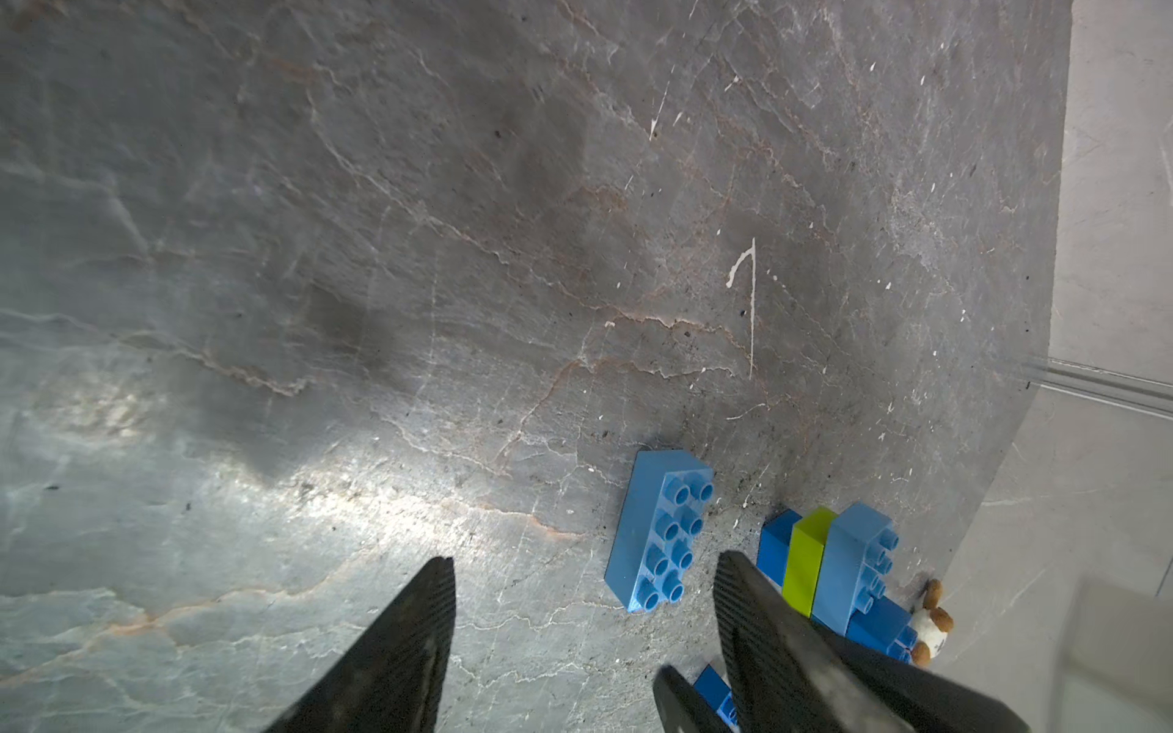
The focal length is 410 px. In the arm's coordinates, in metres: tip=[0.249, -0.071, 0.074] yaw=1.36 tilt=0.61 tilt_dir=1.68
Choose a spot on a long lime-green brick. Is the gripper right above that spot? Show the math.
Long lime-green brick: pixel (804, 557)
Where the gripper would land: (485, 458)
Offset right in the image ≈ 0.179 m
Offset up in the image ≈ -0.107 m
Image right, in the arm's axes = (cos(yaw), sin(yaw)) = (cos(1.36), sin(1.36)) = (0.209, 0.978)
Image up, in the arm's axes = (-sin(yaw), cos(yaw)) = (-0.978, 0.209)
Move = offset right · image right + offset up · image up = 0.179 · (0.209, 0.978) + (-0.107) · (-0.978, 0.209) = (0.142, 0.153) m
Target = tip + move = (0.249, -0.071) + (0.142, 0.153) = (0.391, 0.082) m
Distance to move = √(0.142² + 0.153²) = 0.209 m
Lined up (within 0.02 m)? 0.209 ≥ 0.02, so no
